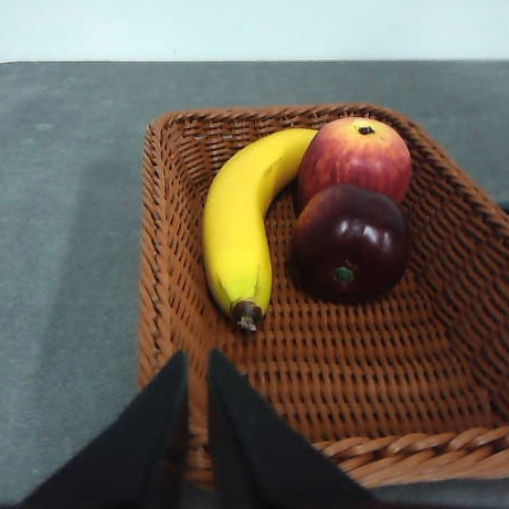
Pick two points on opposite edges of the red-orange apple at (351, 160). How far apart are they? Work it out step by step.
True size ~ 6.6 cm
Endpoints: (302, 162), (411, 158)
Size in pixels = sqrt((411 - 302)**2 + (162 - 158)**2) = 109 px
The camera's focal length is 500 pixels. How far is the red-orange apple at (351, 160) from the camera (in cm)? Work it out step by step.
Distance = focal length * true size / size in pixels = 500 * 6.6 / 109 = 30.3 cm
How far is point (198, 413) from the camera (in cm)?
21.0
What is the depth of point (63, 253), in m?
0.345
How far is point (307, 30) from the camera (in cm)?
66.5
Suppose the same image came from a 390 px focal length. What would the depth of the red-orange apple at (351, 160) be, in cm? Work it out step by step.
Distance = focal length * true size / size in pixels = 390 * 6.6 / 109 = 23.6 cm
